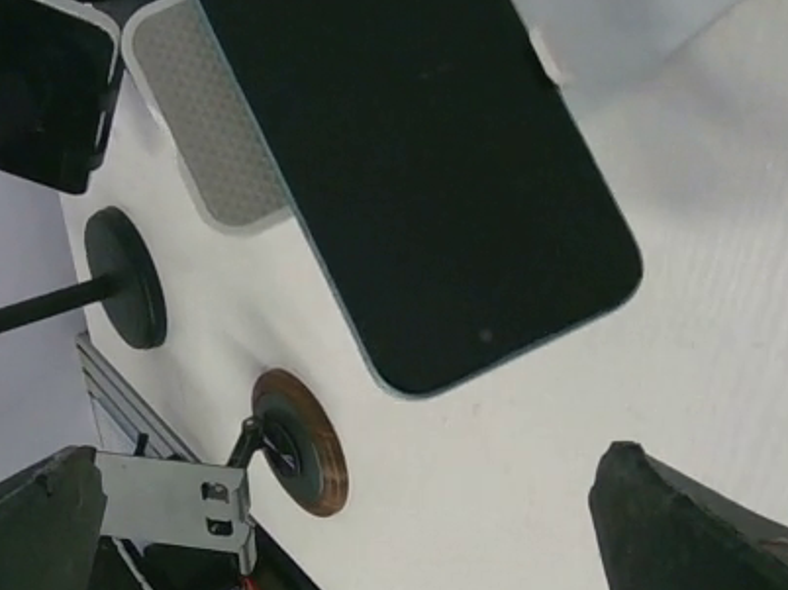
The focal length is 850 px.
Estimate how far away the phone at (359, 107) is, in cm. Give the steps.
Physical span ≈ 7.1 cm
Edges: (269, 152), (525, 27)
Apparent span = √((525 − 269)² + (152 − 27)²) = 285 px
Distance from the camera = focal length × physical span / apparent span = 850 × 7.1 / 285 = 21.2 cm
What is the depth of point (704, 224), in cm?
24.1
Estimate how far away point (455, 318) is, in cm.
20.2
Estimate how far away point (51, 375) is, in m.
0.874
